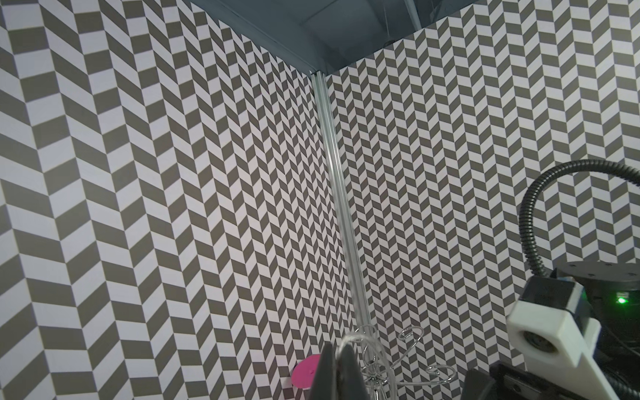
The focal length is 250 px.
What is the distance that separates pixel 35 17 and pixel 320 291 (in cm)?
55.6

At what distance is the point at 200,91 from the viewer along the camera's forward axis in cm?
37.2

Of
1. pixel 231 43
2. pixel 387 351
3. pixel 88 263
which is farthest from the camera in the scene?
pixel 387 351

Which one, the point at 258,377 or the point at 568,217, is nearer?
the point at 258,377

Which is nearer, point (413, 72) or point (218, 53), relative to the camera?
point (218, 53)

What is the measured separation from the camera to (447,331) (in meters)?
0.630

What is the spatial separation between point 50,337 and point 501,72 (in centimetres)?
78.1

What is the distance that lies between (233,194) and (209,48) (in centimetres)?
21.9

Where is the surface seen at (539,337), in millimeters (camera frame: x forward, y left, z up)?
(162, -146, -85)

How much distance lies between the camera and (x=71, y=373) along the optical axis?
0.217 metres

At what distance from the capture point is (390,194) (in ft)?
2.178

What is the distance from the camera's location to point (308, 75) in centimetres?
66.3

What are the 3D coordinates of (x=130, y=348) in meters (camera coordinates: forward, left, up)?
(0.255, 0.199, -0.146)

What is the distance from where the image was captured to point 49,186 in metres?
0.225

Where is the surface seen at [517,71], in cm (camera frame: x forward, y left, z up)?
(51.8, -40.7, 24.7)

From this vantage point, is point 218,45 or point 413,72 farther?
point 413,72

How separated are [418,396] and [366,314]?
246mm

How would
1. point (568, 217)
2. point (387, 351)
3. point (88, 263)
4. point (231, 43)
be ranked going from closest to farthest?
point (88, 263), point (231, 43), point (568, 217), point (387, 351)

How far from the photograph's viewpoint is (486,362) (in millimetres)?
596

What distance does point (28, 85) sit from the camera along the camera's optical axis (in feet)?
0.734

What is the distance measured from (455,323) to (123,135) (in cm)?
74.9

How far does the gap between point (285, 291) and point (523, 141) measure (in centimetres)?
56.8

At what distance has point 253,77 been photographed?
1.559 ft
